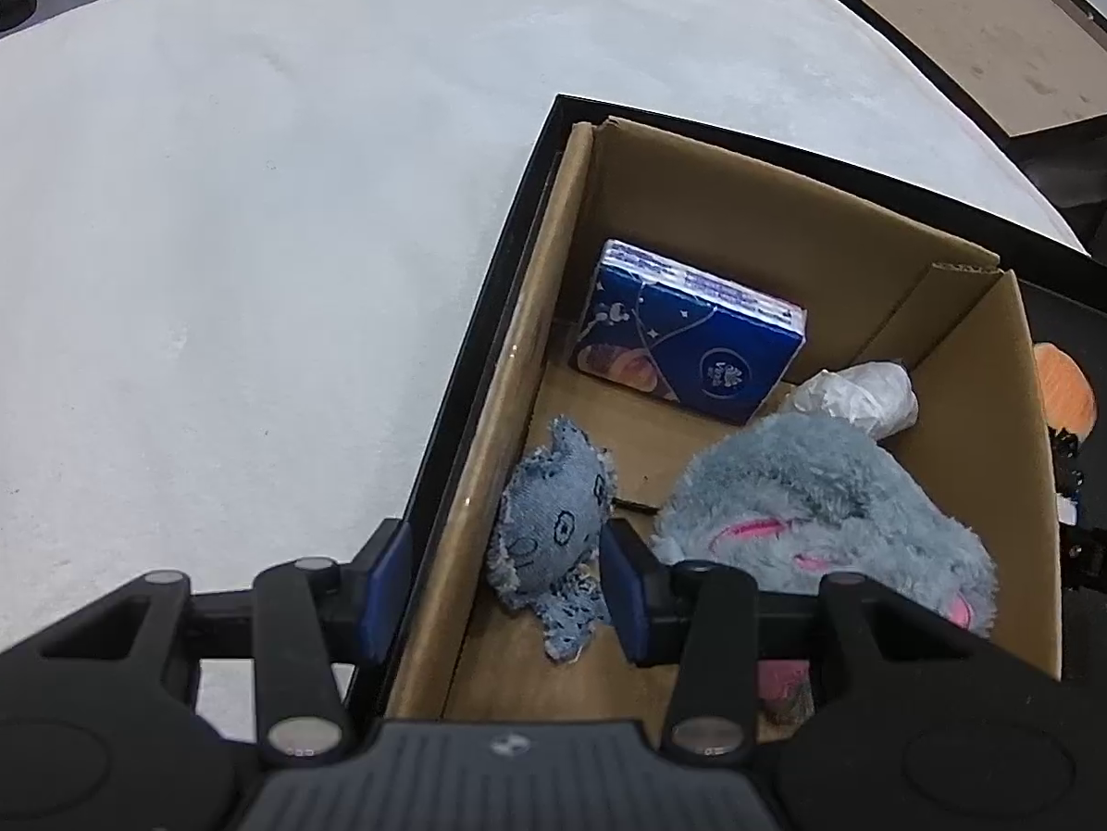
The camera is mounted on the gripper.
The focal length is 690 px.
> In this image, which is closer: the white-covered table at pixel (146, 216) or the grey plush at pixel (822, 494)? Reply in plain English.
In the comparison between the white-covered table at pixel (146, 216) and the grey plush at pixel (822, 494), the closer to the camera is the grey plush.
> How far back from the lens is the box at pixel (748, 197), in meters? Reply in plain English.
From the lens, the box at pixel (748, 197) is about 0.197 meters away.
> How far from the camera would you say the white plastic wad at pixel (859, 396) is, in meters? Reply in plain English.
The depth of the white plastic wad at pixel (859, 396) is 0.206 meters.
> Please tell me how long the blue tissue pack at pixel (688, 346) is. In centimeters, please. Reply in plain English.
Measured along its longest side, the blue tissue pack at pixel (688, 346) is about 6.9 centimeters.
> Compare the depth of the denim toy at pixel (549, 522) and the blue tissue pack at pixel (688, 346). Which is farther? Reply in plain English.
As for the denim toy at pixel (549, 522) and the blue tissue pack at pixel (688, 346), the farther away is the blue tissue pack.
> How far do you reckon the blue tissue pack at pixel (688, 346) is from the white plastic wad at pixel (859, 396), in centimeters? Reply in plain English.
The blue tissue pack at pixel (688, 346) and the white plastic wad at pixel (859, 396) sit about 6.1 centimeters from each other.
